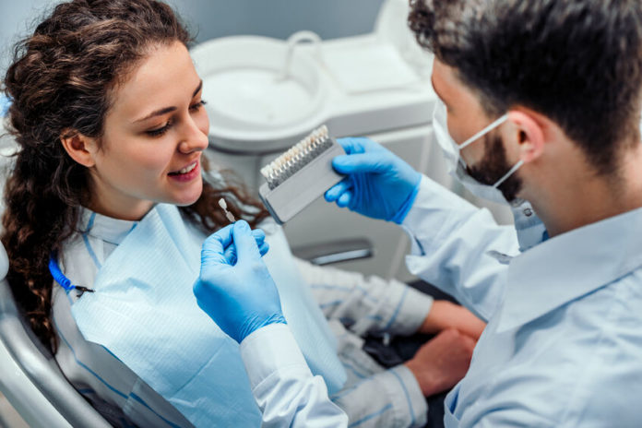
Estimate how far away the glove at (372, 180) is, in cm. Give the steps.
Edges: (332, 163), (419, 186)
True size ≈ 11.1 cm
Size in the image = sqrt((419 - 332)^2 + (186 - 163)^2) = 90 px
Focal length ≈ 1510 px
Distance from the camera = focal length * true size / size in the image = 1510 * 11.1 / 90 = 186.2 cm
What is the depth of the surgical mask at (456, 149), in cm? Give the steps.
Edges: (505, 113), (504, 205)
True size ≈ 10.5 cm
Size in the image = sqrt((505 - 504)^2 + (205 - 113)^2) = 92 px
Distance from the camera = focal length * true size / size in the image = 1510 * 10.5 / 92 = 172.3 cm
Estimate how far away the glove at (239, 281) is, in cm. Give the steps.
Edges: (221, 228), (246, 337)
True size ≈ 13.2 cm
Size in the image = sqrt((246 - 221)^2 + (337 - 228)^2) = 112 px
Distance from the camera = focal length * true size / size in the image = 1510 * 13.2 / 112 = 178.0 cm
